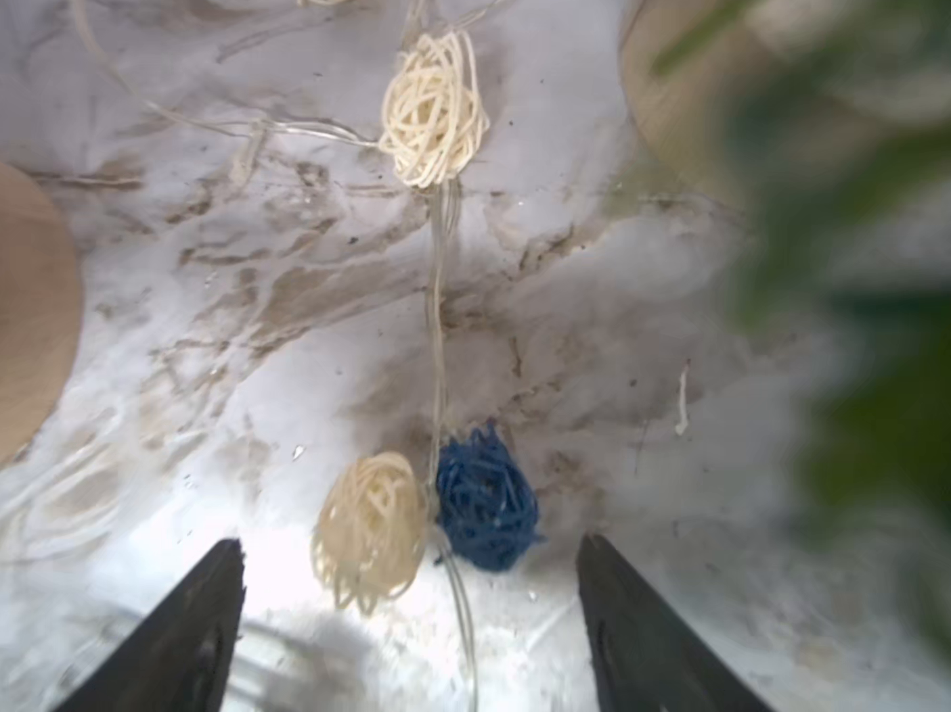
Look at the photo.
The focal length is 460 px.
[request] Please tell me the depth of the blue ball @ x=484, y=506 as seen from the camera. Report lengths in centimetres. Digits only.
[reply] 11.3
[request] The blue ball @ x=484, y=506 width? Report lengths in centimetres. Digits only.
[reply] 2.4
